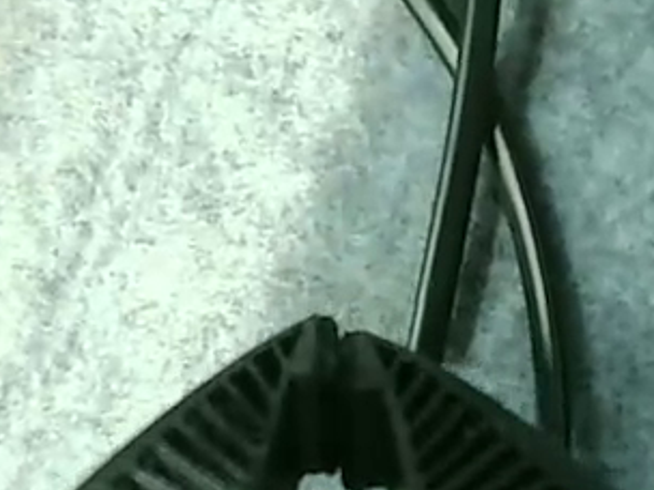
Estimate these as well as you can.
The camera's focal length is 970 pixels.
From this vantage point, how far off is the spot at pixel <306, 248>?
0.159 m.
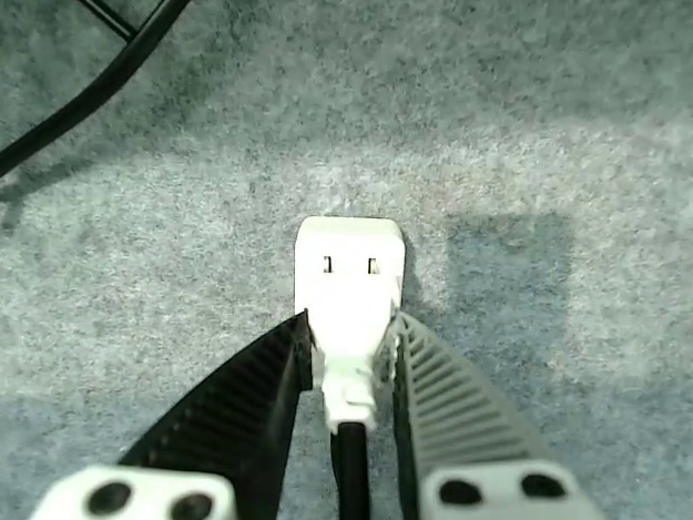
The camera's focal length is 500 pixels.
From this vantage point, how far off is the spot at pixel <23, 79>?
0.135 m.
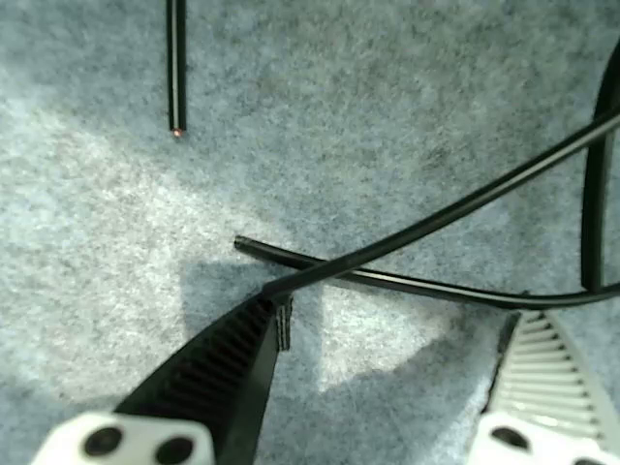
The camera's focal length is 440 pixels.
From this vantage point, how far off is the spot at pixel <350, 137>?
0.118 m.
